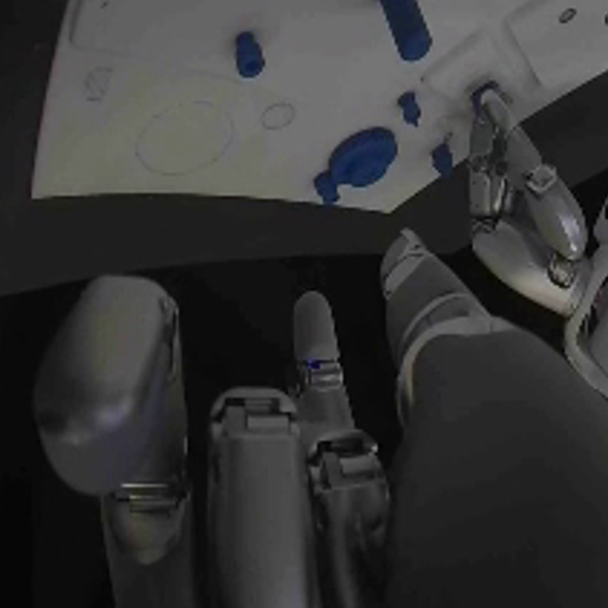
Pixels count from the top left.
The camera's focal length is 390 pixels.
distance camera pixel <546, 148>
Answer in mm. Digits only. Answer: 437
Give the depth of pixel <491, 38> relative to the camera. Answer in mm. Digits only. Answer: 232
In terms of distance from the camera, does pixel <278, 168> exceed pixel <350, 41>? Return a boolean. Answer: True
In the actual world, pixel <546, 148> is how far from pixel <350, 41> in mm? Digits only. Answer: 375
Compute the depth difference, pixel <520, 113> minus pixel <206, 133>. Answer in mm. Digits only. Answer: 83
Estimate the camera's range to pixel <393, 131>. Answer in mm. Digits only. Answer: 321
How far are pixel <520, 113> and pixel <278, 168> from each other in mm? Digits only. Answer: 241
